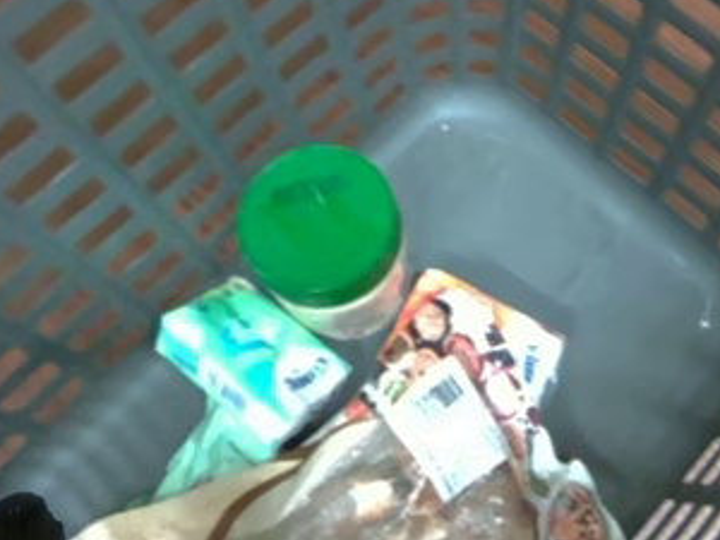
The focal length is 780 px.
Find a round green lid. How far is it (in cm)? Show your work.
Position in the image: (320, 222)
Edges: (264, 283), (377, 169)
Size in the image = sqrt((377 - 264)**2 + (283 - 169)**2) = 161 px
True size ~ 6.6 cm
Depth = focal length * true size / size in the image = 780 * 6.6 / 161 = 32.0 cm
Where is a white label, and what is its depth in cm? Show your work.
Position in the image: (438, 418)
Edges: (415, 382), (481, 473)
Size in the image = sqrt((481 - 415)**2 + (473 - 382)**2) = 112 px
True size ~ 4.8 cm
Depth = focal length * true size / size in the image = 780 * 4.8 / 112 = 33.4 cm
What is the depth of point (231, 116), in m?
0.323
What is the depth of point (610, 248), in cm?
40.6
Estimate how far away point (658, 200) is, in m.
0.396
